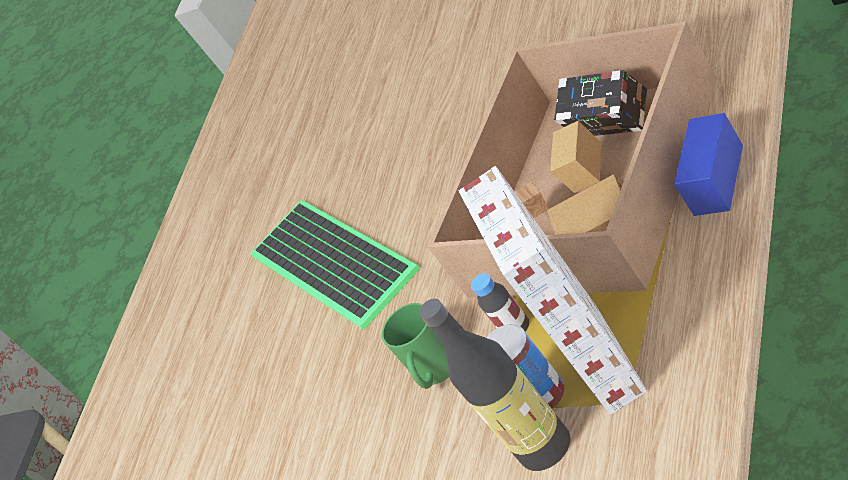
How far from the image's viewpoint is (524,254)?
177.4 centimetres

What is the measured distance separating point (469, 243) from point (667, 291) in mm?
286

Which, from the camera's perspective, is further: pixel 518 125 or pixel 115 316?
pixel 115 316

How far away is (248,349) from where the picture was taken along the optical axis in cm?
243.6

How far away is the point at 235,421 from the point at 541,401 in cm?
61.5

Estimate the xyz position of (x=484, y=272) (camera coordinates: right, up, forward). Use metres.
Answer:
(0.087, -0.047, 2.171)

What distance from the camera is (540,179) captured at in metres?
2.33

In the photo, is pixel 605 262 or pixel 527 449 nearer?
pixel 527 449

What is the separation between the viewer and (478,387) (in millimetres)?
1836

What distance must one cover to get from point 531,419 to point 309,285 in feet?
2.13

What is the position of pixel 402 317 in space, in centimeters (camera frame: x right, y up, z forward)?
(-3.1, -11.1, 216.6)

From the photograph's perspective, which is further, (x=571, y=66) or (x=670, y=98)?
(x=571, y=66)

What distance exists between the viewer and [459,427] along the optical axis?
6.816 feet

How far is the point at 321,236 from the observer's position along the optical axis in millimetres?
2503

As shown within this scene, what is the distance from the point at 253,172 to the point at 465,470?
3.088ft

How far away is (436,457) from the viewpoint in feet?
6.77

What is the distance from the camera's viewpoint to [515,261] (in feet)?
5.82

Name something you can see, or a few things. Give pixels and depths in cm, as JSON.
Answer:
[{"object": "box", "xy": [551, 290], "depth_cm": 180.5}, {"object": "keyboard", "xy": [335, 263], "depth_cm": 243.5}]
